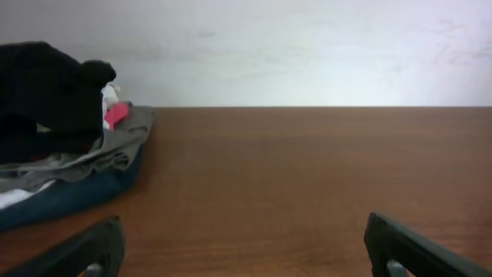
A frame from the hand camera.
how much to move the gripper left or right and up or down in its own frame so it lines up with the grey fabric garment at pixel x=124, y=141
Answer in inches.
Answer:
6.5 in left, 3.1 in down.
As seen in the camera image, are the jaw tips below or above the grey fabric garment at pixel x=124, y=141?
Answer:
Below.
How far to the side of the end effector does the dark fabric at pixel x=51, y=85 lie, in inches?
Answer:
8.8 in left.
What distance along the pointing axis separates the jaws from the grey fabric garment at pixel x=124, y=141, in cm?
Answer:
Approx. 22.8 cm.
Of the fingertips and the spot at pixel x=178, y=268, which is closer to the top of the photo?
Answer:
The fingertips.
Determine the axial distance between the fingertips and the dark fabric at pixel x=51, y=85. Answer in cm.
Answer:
Approx. 21.0 cm.
